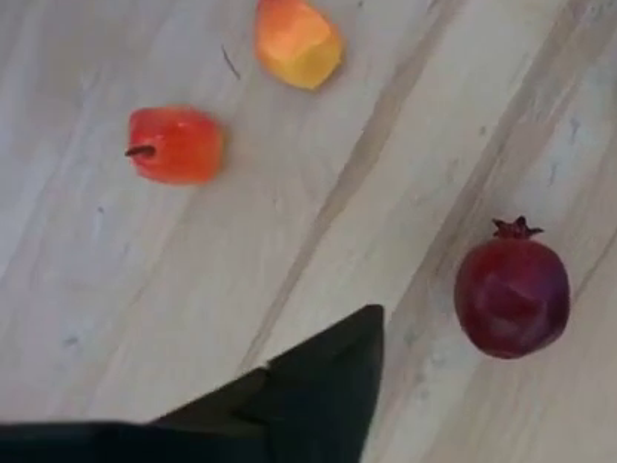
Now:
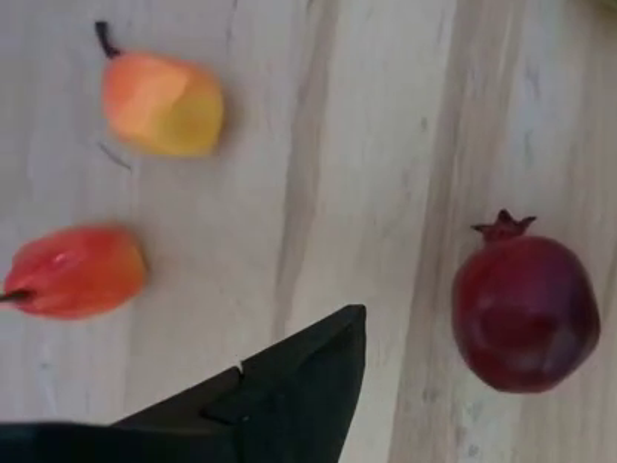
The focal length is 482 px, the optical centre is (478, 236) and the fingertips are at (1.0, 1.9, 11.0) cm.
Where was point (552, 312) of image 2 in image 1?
[537, 301]
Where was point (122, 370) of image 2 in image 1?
[167, 235]
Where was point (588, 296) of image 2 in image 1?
[565, 297]
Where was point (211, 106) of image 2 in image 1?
[332, 56]
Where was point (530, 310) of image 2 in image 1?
[521, 295]
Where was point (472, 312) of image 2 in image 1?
[478, 284]
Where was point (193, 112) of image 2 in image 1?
[320, 56]
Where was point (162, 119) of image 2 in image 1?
[299, 54]
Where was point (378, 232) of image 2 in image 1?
[415, 200]
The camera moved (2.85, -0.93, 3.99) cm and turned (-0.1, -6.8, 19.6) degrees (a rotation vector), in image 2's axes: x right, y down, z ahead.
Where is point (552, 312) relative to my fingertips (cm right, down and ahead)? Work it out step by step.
Match in image 1: (537, 301)
Lens distortion: small
Corrected for the turn = (537, 301) rotated by (0.1, 6.8, -19.6) degrees = (614, 268)
Parallax in x = 614 - 552 = 62 px
Pixels from centre = 614 - 478 = 136 px
Depth = (focal length × move right - pixels from centre × move ahead) / parallax = (482 × 2.85 - 136 × 3.99) / 62 = (1373.7 - 542.64) / 62 = 831.06 / 62 = 13.4 cm
Right of the camera = (x - centre x) × depth / focal length = (552 - 478) × 13.4 / 482 = 2.1 cm
Down from the camera = (y - centre y) × depth / focal length = (312 - 236) × 13.4 / 482 = 2.1 cm
From the fingertips = (right, down, depth) - fingertips = (2.1, 2.1, 13.4) - (1.0, 1.9, 11.0) = (1.1, 0.2, 2.4) cm
Between the fingers? no
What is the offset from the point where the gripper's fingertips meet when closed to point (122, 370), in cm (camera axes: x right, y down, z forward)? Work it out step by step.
Match in image 1: (167, 235)
Lens distortion: small
Corrected for the turn = (167, 235) rotated by (0.1, 6.8, -19.6) degrees = (258, 323)
Parallax in x = 258 - 122 = 136 px
Pixels from centre = 258 - 478 = -220 px
Depth = (focal length × move right - pixels from centre × move ahead) / parallax = (482 × 2.85 - (-220) × 3.99) / 136 = (1373.7 - (-877.8)) / 136 = 2251.5 / 136 = 16.6 cm
Right of the camera ≈ -12.5 cm
Down from the camera ≈ 4.6 cm
From the fingertips = (right, down, depth) - fingertips = (-12.5, 4.6, 16.6) - (1.0, 1.9, 11.0) = (-13.5, 2.7, 5.6) cm
Between the fingers? no
